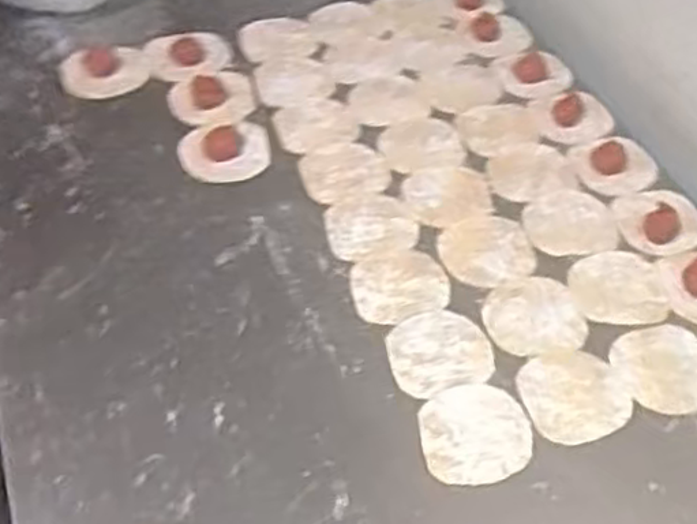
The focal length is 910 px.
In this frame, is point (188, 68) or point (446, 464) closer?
point (446, 464)

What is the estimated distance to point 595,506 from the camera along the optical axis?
621mm

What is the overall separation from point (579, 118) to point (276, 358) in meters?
0.404

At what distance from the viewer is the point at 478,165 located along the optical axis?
0.872 m

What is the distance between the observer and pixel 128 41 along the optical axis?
1.032 m

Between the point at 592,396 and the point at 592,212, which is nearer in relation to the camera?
the point at 592,396

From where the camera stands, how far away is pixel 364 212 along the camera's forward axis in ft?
2.707

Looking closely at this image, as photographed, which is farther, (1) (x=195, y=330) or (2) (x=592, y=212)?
(2) (x=592, y=212)

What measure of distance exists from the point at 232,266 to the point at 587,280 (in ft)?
0.983

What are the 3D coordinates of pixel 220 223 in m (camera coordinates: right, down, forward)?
(-0.111, -0.035, 0.825)

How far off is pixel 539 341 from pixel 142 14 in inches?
23.53

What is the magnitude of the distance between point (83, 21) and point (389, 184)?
43.2cm

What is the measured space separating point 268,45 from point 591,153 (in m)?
0.376

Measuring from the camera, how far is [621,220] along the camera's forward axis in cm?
80.4

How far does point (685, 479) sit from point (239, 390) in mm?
330

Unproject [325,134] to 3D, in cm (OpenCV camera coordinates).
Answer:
(-2.2, -12.7, 91.1)

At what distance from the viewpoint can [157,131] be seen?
34.95 inches

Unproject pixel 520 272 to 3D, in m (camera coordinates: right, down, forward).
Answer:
(0.148, 0.009, 0.776)

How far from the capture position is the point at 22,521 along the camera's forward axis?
639 millimetres

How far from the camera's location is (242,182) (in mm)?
860

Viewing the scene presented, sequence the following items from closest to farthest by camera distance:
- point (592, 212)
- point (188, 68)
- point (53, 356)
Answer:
point (53, 356)
point (592, 212)
point (188, 68)

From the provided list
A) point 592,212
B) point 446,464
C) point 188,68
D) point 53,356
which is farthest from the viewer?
point 188,68

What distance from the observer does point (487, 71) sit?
0.969 m
